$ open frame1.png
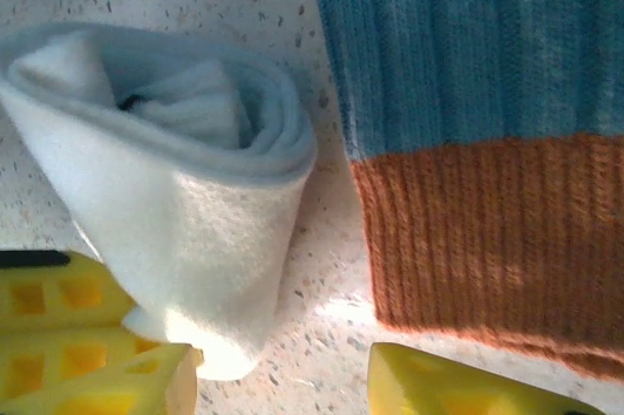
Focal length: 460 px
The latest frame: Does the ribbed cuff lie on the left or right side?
right

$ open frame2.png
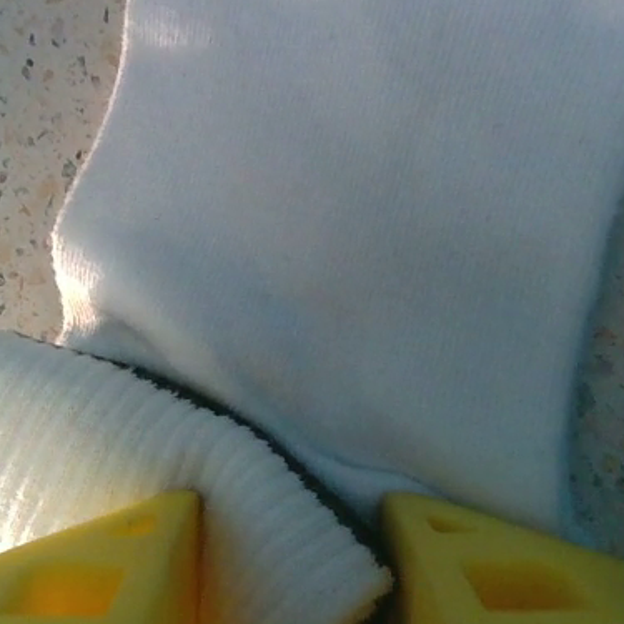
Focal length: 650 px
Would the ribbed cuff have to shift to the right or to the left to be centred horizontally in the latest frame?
right

